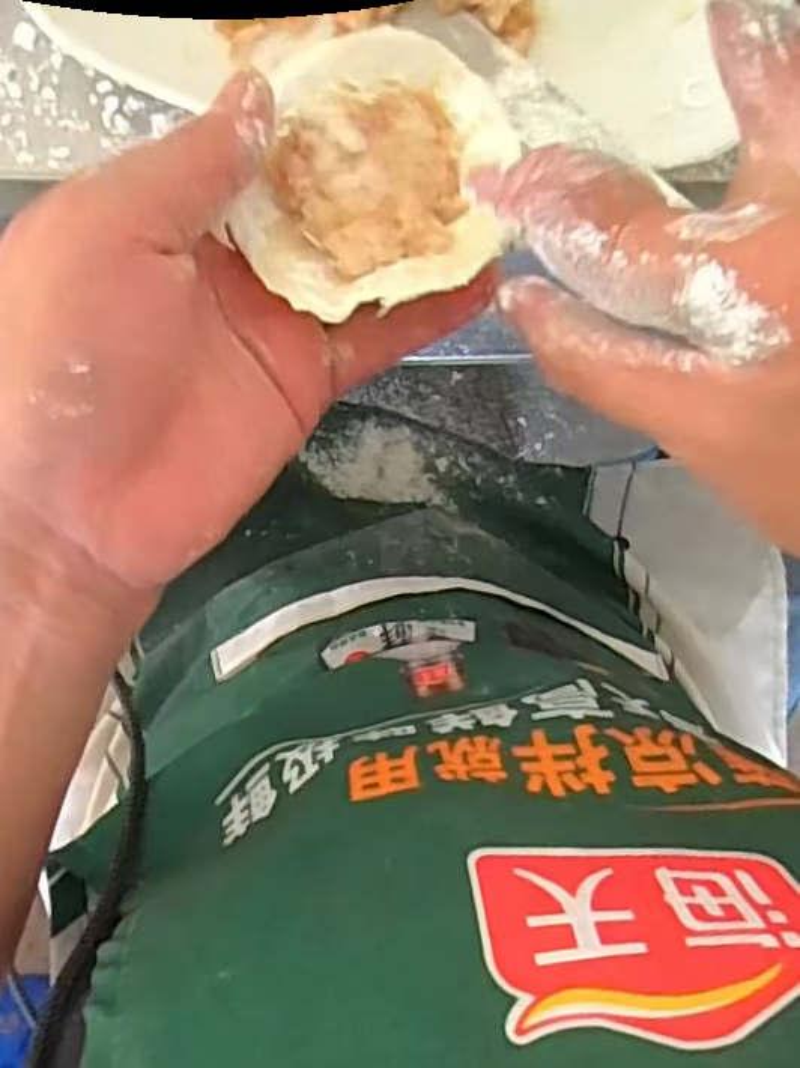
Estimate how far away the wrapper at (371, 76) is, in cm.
20.7
